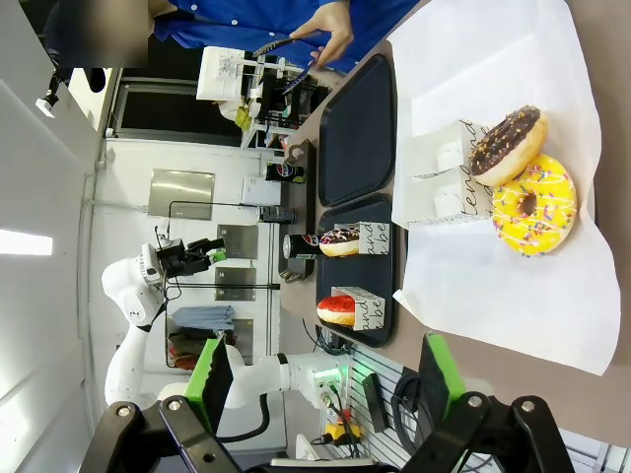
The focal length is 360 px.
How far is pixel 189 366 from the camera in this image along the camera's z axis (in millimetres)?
4061

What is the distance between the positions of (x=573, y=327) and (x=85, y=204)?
14.897ft

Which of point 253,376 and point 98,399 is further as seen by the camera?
point 98,399

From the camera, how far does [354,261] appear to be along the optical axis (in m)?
0.695

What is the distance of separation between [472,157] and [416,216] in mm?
125

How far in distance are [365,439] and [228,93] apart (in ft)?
9.092

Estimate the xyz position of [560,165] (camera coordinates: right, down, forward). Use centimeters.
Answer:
(21.3, -6.8, 25.4)

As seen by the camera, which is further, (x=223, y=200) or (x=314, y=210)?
(x=223, y=200)

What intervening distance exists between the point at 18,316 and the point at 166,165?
257.2 cm

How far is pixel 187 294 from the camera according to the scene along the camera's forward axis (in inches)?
163.36

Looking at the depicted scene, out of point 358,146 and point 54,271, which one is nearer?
point 358,146

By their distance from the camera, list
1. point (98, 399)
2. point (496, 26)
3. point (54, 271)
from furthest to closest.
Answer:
point (98, 399) → point (54, 271) → point (496, 26)

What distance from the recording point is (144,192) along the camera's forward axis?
13.231 feet

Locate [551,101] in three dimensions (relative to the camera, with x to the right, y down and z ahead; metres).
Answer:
(0.228, -0.137, 0.273)

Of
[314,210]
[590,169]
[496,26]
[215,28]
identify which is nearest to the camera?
[590,169]

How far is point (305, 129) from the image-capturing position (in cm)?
102.9

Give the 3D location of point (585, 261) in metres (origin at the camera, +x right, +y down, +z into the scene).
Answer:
(0.226, 0.015, 0.240)

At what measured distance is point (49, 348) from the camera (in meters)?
2.721

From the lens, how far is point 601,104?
0.226m

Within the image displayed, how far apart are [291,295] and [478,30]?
893 millimetres

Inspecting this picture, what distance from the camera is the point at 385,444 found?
0.797 m

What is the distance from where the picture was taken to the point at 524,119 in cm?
26.3

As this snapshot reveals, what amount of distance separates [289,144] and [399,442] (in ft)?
3.185
